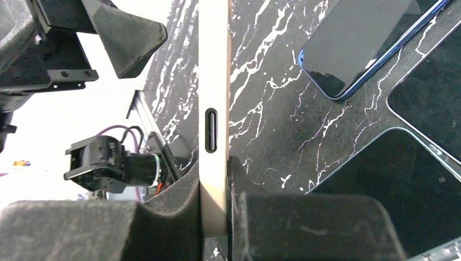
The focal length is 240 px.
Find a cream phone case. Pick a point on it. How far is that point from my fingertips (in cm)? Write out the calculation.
Where the fingertips would meet: pixel (218, 160), depth ≈ 14.9 cm
Cream phone case: pixel (215, 81), depth ≈ 9.7 cm
Forward = object depth - fingertip depth = 9.7 - 14.9 = -5.2 cm
Right of the fingertips ≈ 0.1 cm
Down from the fingertips ≈ -3.9 cm
Straight-line distance = √(forward² + right² + down²) = √((-5.2)² + 0.1² + (-3.9)²) = 6.5 cm
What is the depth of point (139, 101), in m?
0.634
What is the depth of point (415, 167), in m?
0.149
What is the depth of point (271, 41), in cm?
27.4
